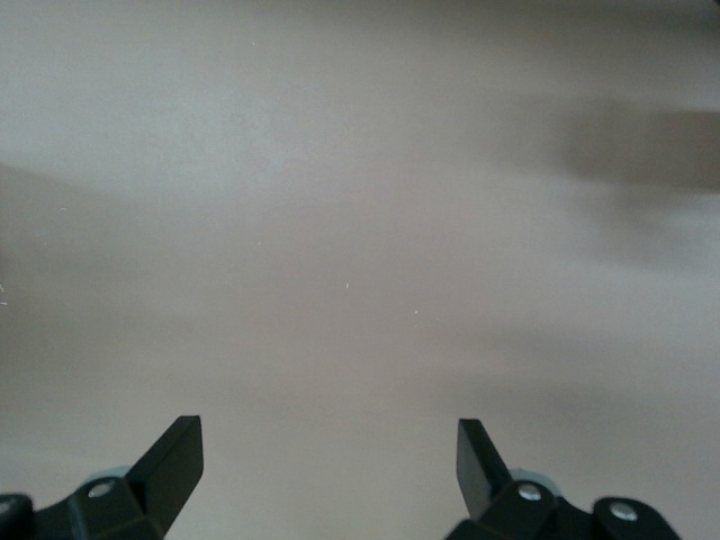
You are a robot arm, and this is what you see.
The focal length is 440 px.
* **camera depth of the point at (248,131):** 0.566 m
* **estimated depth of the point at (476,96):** 0.542 m
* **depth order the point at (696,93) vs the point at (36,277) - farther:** the point at (36,277)
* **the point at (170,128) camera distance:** 0.573 m
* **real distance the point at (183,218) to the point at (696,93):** 0.668 m
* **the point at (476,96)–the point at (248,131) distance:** 0.295 m
